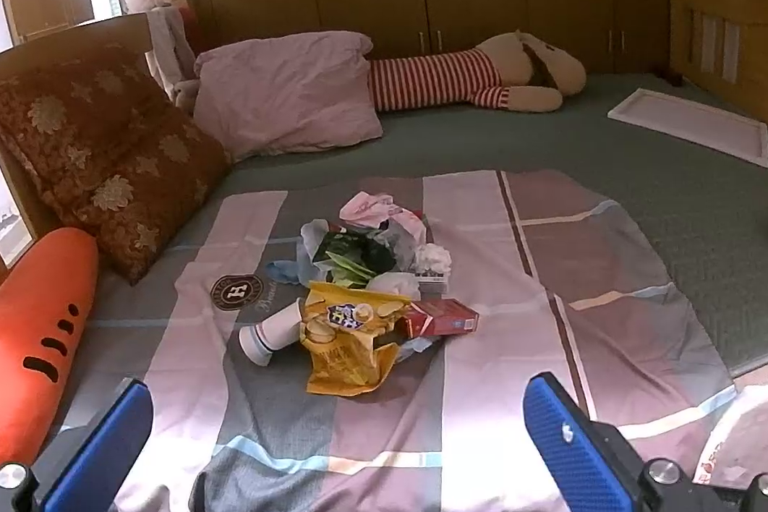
Treated as a south-up map, would the striped plush lie to the south of the white cup? Yes.
For an observer way out past the striped plush and the white cup, facing the camera, which would be the foreground object, the white cup or the striped plush? The striped plush.
Pushing the striped plush away from the white cup: right or left, camera view? Right.
Suppose a lens blur is added that grows stronger with distance from the camera. Which of the striped plush or the white cup would be less blurred? The white cup.
From the camera's view, the space between the white cup and the striped plush lies on which side of the striped plush, left or right? Left.
